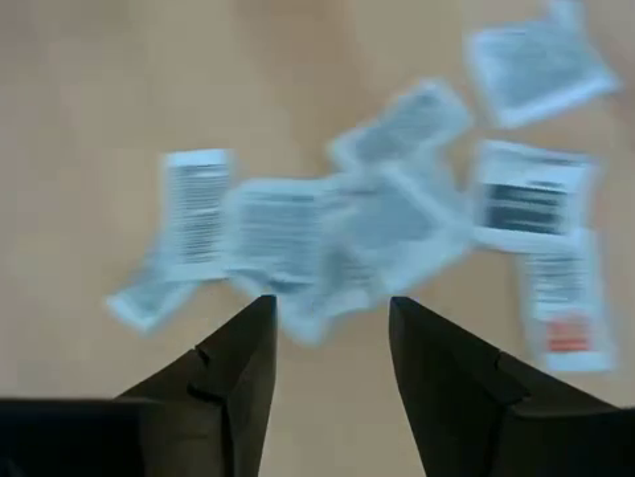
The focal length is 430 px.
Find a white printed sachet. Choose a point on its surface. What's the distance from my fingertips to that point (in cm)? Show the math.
Where the fingertips would meet: pixel (335, 318), depth ≈ 11.0 cm
White printed sachet: pixel (532, 186), depth ≈ 18.4 cm
Ahead = object depth - fingertip depth = 18.4 - 11.0 = 7.4 cm
Right of the fingertips ≈ 9.2 cm
Down from the fingertips ≈ -4.4 cm
Distance = √(ahead² + right² + down²) = √(7.4² + 9.2² + (-4.4)²) = 12.6 cm
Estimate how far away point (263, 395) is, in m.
0.085
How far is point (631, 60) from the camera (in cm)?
19.2
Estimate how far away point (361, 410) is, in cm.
19.0
